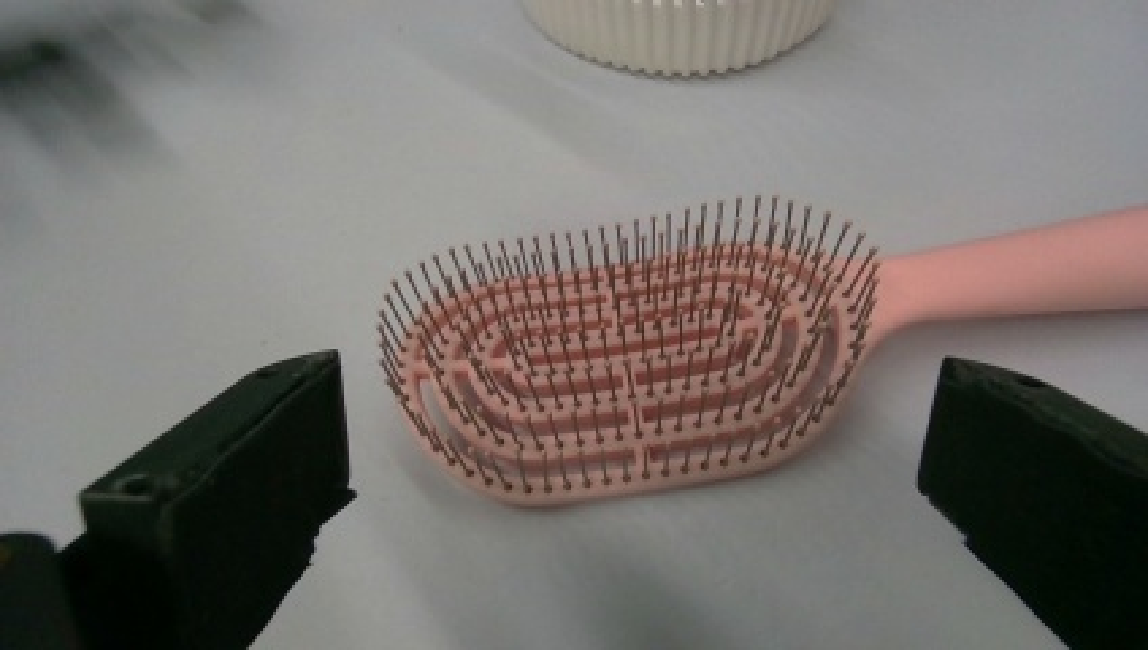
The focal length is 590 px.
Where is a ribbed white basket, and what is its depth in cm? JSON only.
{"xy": [659, 36], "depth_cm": 22.3}
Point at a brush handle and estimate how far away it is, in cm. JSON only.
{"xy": [1065, 266], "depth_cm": 14.5}
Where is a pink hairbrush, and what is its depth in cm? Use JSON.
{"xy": [624, 358], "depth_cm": 15.4}
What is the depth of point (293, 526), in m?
0.075
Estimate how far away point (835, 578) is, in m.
0.129
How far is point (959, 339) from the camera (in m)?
0.159
